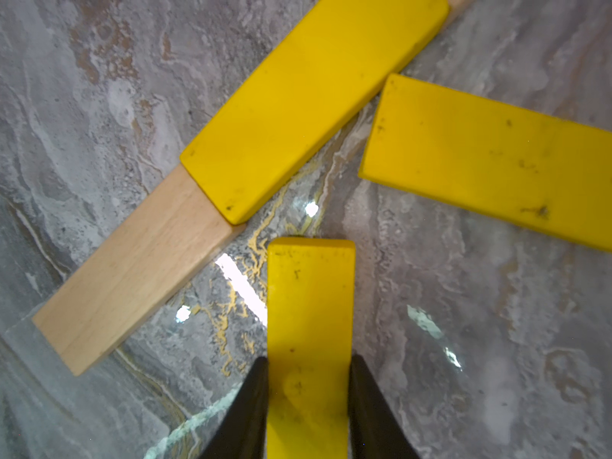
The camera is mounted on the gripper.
the spot at pixel [522, 113] depth estimate	74 mm
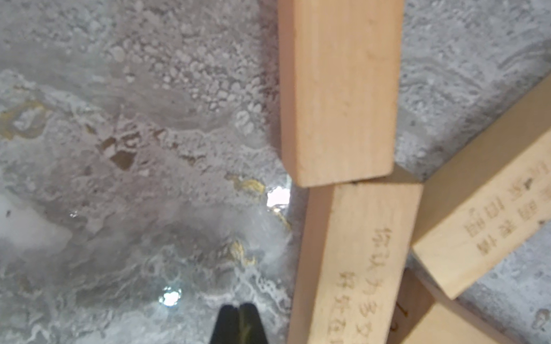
the spot at pixel [408, 288] depth estimate	122 mm
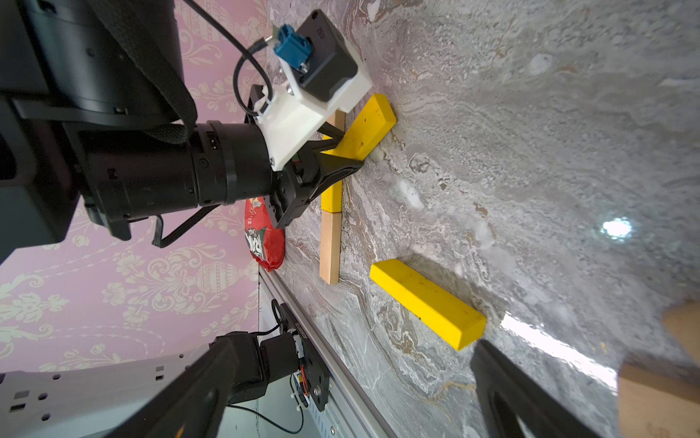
the spot at pixel [61, 336] depth estimate	510 mm
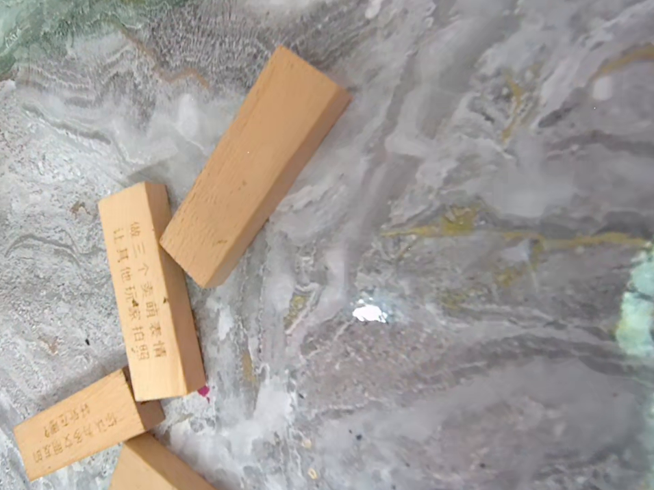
the spot at pixel [373, 150] depth estimate	154 mm
